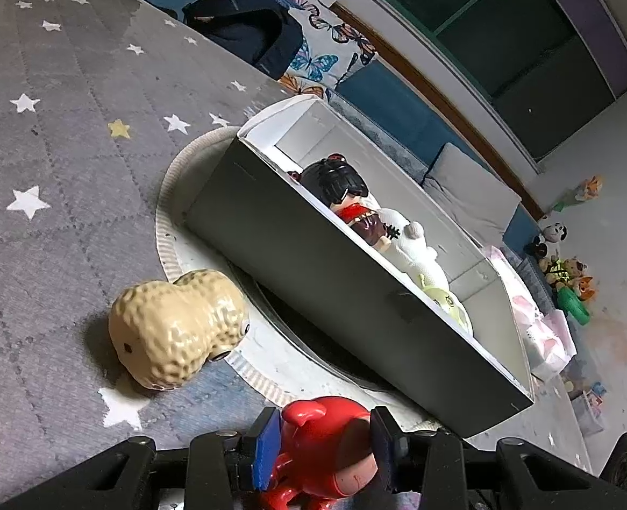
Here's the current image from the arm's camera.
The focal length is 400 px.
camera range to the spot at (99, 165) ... 22.3 cm
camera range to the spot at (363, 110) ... 187.1 cm
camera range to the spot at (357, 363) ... 27.0 cm
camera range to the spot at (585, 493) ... 5.5 cm
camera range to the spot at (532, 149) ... 285.2 cm
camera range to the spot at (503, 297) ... 38.6 cm
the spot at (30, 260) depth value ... 15.5 cm
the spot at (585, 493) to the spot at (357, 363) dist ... 21.8 cm
